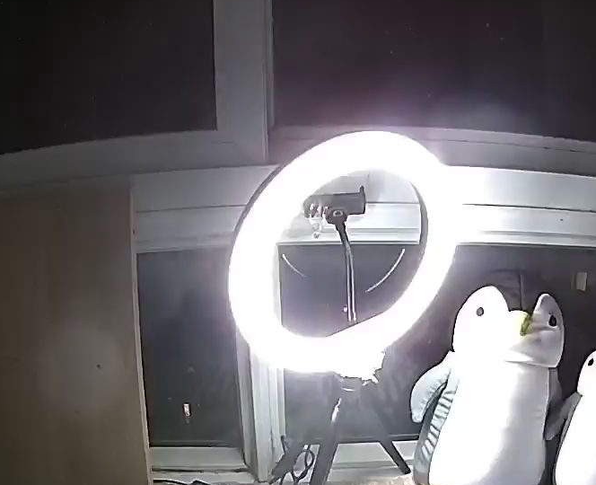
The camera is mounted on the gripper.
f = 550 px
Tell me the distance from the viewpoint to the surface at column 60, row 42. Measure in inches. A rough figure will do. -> approximately 25 inches
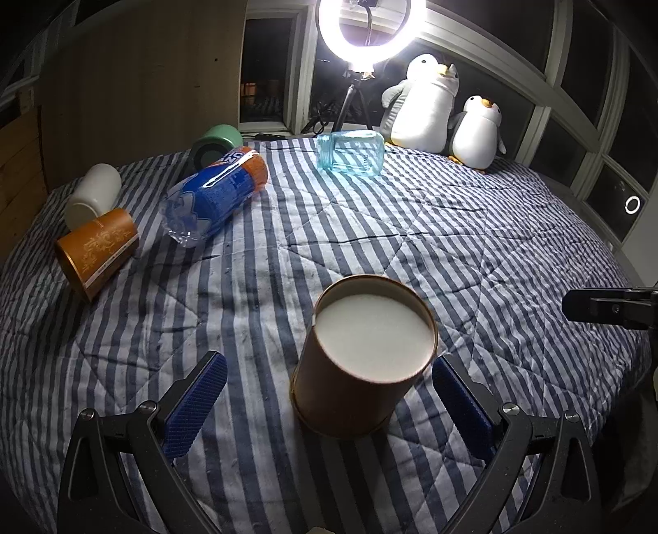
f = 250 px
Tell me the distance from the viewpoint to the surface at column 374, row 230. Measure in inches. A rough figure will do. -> approximately 11 inches
